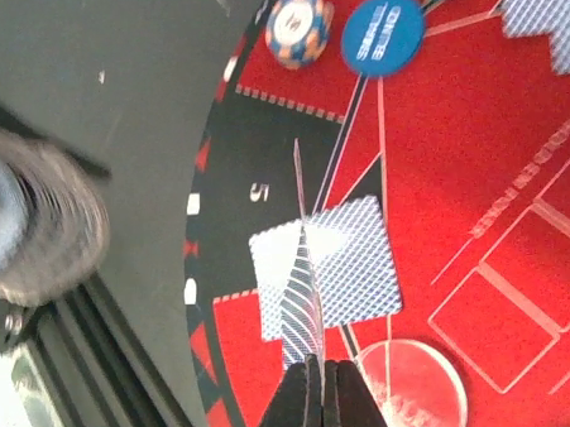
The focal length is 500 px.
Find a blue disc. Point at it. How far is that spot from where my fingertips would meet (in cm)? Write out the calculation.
Where the fingertips would meet: pixel (321, 387), depth ≈ 9.6 cm
Blue disc: pixel (383, 33), depth ≈ 27.2 cm
Ahead = object depth − fingertip depth = 27.2 − 9.6 = 17.6 cm
Right of the fingertips ≈ 3.9 cm
Down from the fingertips ≈ -13.3 cm
Distance = √(ahead² + right² + down²) = √(17.6² + 3.9² + (-13.3)²) = 22.4 cm
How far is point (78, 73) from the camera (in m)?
0.434
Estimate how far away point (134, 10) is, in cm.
40.6
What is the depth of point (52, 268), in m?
0.147
